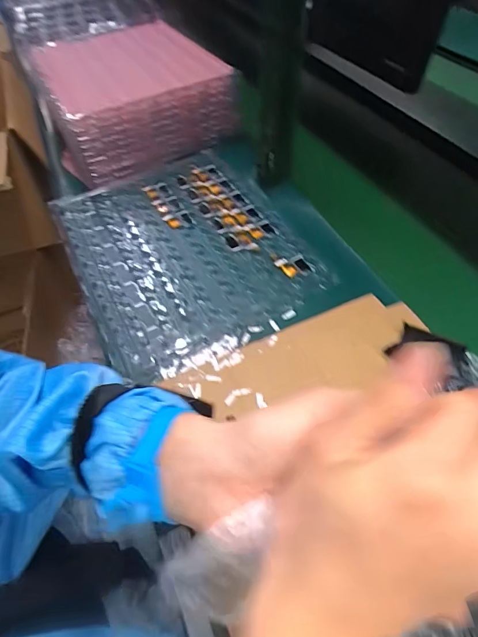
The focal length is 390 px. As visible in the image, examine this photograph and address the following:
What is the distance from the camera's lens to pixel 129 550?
0.447m

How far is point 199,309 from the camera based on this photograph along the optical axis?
1.634 feet

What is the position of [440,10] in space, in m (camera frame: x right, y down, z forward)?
(0.528, -0.808, 1.026)

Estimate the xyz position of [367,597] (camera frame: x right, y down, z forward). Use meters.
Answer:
(0.050, 0.108, 0.152)

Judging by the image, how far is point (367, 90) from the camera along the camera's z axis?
838 millimetres

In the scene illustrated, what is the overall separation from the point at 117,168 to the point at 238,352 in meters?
0.421

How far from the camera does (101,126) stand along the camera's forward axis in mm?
619

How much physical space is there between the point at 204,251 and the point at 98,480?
1.277ft

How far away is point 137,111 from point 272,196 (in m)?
0.257

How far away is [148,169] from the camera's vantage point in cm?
68.1

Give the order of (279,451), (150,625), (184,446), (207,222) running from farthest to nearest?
(207,222), (150,625), (184,446), (279,451)

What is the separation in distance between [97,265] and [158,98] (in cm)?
31.0

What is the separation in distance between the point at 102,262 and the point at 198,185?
21.7 centimetres

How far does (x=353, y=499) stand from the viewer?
15.5 centimetres

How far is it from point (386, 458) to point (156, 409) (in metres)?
0.136

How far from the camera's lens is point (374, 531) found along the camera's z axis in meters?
0.150

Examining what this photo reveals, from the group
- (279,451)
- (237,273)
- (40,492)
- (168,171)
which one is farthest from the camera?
(168,171)

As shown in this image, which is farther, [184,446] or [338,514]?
[184,446]

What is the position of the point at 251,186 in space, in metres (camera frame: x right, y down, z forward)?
(0.022, -0.219, 0.651)

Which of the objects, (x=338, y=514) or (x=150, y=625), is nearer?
(x=338, y=514)

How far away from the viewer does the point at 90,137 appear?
627mm

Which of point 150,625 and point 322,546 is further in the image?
point 150,625

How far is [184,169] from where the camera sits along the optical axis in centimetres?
68.5
